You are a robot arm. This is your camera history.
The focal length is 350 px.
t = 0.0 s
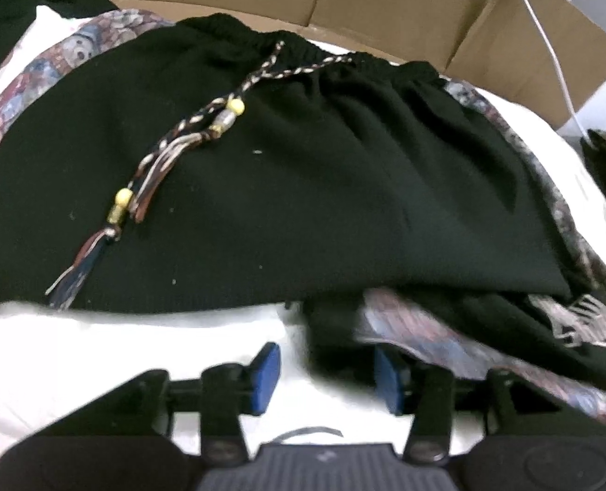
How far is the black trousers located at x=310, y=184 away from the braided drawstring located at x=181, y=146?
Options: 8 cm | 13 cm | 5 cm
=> 8 cm
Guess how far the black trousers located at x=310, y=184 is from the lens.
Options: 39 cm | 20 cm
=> 20 cm
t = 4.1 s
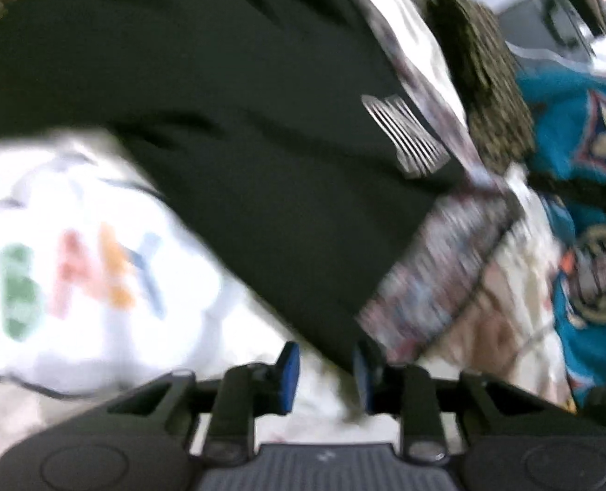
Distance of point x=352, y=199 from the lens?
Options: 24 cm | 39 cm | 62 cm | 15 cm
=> 24 cm
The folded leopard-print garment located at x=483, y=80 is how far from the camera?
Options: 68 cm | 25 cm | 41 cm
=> 41 cm
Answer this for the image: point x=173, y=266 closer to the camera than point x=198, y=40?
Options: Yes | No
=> Yes
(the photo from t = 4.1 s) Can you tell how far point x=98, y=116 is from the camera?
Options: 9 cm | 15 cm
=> 15 cm
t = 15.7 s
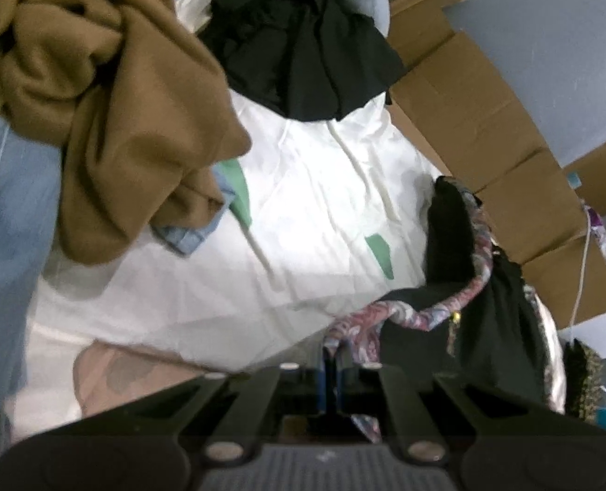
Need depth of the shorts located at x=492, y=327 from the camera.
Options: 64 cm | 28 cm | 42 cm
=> 42 cm
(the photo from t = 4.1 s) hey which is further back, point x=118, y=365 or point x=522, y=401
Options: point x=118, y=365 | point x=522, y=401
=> point x=118, y=365
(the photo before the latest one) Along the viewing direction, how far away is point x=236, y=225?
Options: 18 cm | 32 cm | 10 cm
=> 18 cm
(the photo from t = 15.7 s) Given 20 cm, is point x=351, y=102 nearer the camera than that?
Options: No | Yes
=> No
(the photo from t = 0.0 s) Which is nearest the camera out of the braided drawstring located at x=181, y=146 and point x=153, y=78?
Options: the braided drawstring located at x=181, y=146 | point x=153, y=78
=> the braided drawstring located at x=181, y=146
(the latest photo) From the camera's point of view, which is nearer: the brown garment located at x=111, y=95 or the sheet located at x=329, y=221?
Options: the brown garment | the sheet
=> the brown garment
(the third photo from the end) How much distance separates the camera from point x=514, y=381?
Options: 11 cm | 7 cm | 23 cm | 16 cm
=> 7 cm
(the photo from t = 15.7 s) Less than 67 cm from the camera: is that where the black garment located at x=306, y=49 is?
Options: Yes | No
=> Yes
